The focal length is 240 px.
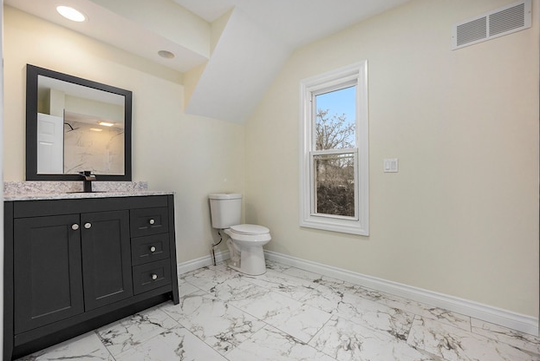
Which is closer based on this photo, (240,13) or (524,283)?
(524,283)

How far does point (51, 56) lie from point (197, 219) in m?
1.84

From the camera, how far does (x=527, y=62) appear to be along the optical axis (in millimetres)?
1560

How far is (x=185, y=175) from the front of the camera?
8.61 feet

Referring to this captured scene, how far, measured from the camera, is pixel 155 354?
4.49ft

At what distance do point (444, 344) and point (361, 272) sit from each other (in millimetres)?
844

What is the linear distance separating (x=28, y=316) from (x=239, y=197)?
192 centimetres

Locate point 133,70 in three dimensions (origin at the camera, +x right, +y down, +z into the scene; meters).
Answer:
(-1.28, -1.02, 2.23)

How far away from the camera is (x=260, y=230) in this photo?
2.53m

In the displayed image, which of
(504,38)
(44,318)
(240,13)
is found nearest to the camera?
(44,318)

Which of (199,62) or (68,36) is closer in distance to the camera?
(68,36)

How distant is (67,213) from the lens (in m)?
1.46

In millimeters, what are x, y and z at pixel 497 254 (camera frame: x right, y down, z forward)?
(1568, 510, 1664)

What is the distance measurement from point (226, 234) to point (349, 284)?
4.92 feet

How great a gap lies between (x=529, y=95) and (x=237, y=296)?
8.28 feet

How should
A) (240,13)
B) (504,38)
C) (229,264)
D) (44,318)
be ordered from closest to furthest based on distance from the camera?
(44,318), (504,38), (240,13), (229,264)

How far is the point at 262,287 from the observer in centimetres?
222

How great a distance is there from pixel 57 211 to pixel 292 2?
230 centimetres

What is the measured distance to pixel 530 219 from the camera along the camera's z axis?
155cm

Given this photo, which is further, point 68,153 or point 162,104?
point 162,104

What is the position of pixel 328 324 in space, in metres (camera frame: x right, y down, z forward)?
(0.40, 0.98, 1.66)

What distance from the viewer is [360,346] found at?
1.44 metres

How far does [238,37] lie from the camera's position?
231 centimetres
